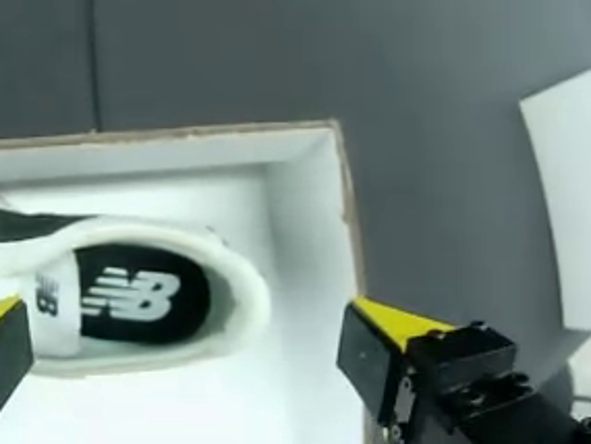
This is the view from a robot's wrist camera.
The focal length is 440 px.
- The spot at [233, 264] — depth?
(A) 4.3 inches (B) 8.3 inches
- (B) 8.3 inches
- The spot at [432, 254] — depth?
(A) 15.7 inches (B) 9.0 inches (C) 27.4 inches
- (A) 15.7 inches
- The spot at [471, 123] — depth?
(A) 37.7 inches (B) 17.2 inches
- (B) 17.2 inches
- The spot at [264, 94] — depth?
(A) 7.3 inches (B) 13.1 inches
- (B) 13.1 inches
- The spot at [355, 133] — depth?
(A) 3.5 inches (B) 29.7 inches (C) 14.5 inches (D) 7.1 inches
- (C) 14.5 inches
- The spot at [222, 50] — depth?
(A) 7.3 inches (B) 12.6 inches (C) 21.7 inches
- (B) 12.6 inches
